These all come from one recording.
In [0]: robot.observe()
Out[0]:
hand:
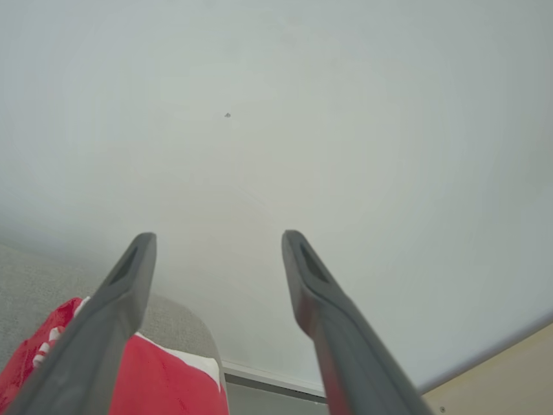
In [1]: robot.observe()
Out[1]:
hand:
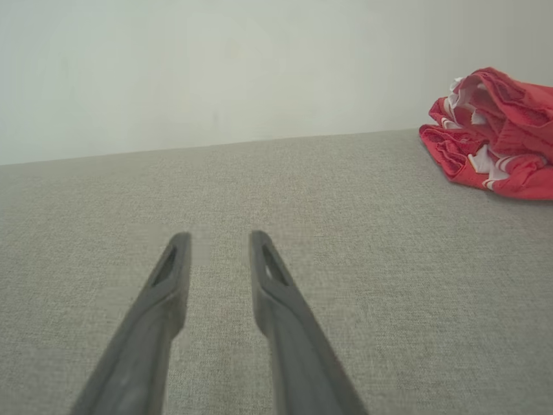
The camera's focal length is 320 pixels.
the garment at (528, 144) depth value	0.284 m.
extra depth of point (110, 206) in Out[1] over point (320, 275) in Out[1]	0.082 m.
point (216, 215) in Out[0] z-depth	0.483 m.
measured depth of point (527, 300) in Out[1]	0.206 m.
